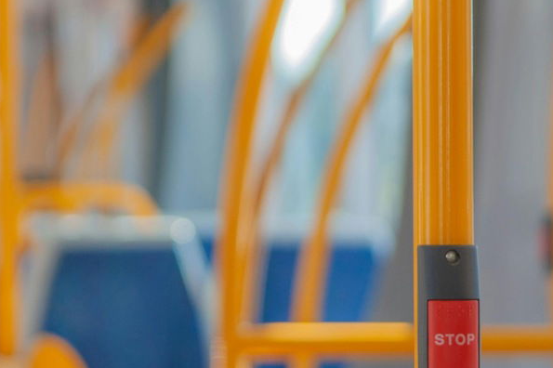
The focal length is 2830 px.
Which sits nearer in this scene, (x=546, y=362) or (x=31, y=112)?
(x=546, y=362)

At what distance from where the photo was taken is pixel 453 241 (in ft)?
6.06

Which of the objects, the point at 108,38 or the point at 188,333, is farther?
the point at 108,38

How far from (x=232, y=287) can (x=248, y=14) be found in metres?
8.77

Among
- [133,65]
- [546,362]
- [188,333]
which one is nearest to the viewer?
[546,362]

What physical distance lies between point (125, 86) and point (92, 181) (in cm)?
151

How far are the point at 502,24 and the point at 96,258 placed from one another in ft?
4.44

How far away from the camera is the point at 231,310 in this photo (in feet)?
11.5

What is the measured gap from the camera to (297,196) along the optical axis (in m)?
12.4

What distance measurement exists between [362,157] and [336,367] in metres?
3.16

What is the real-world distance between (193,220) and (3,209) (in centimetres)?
657

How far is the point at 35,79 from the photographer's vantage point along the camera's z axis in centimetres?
1681

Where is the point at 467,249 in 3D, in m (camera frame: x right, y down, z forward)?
(0.12, 0.04, 1.83)

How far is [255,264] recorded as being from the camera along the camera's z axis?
7.37m

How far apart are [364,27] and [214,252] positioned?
59.1 inches

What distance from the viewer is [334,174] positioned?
16.5ft

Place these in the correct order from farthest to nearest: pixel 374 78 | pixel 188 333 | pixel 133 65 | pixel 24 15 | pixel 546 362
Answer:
pixel 24 15 → pixel 133 65 → pixel 188 333 → pixel 546 362 → pixel 374 78

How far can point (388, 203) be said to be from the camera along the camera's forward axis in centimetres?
1049

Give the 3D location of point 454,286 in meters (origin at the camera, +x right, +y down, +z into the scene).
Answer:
(0.12, 0.07, 1.84)

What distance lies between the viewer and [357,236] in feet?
26.9

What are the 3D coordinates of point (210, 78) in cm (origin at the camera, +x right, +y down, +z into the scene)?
(-29, -46, 1236)

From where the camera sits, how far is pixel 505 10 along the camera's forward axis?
18.7 ft
